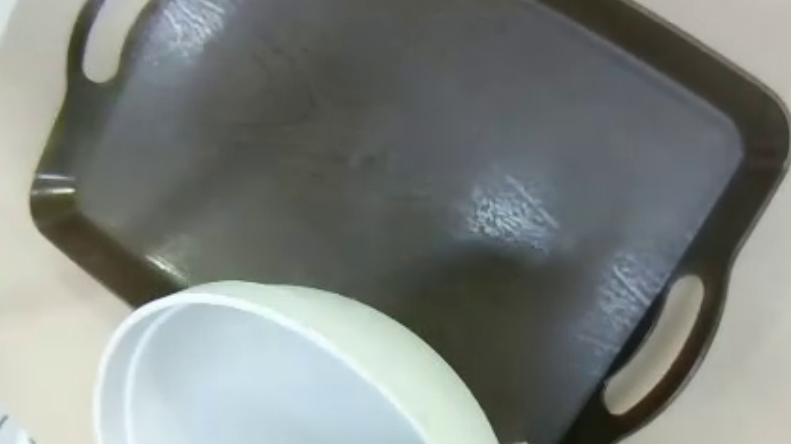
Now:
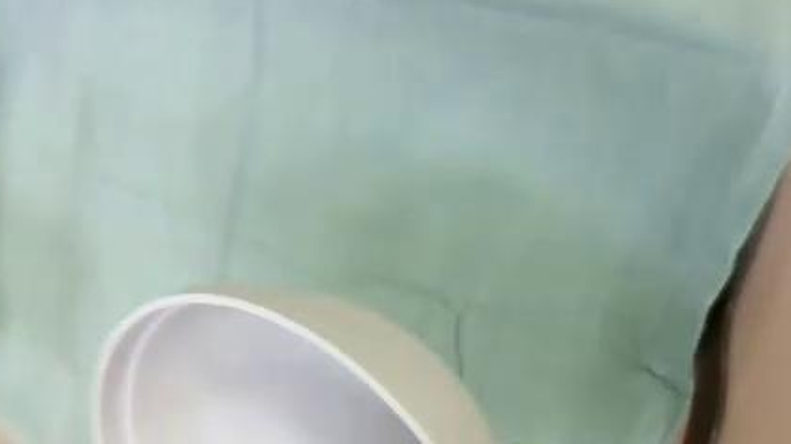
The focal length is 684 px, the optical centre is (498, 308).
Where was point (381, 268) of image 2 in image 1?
[498, 181]
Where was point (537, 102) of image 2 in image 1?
[641, 102]
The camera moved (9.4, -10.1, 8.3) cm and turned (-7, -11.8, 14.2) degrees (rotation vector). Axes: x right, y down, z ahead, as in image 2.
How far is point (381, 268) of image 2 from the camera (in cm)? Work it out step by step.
In image 1: (498, 181)
Lens distortion: small
With the camera's turn undone = (498, 181) rotated by (7, 11.8, -14.2) degrees = (598, 76)
Disparity in x = 598 - 381 = 217 px
Pixels from centre = 598 - 498 = 100 px
Depth = (focal length * move right - pixels from centre * move ahead) / disparity = (684 * 9.4 - 100 * 8.3) / 217 = (6429.6 - 830) / 217 = 5599.6 / 217 = 25.8 cm
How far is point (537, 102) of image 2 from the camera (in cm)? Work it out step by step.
In image 1: (641, 102)
Lens distortion: too large to triangulate
Estimated depth ≈ 22.3 cm
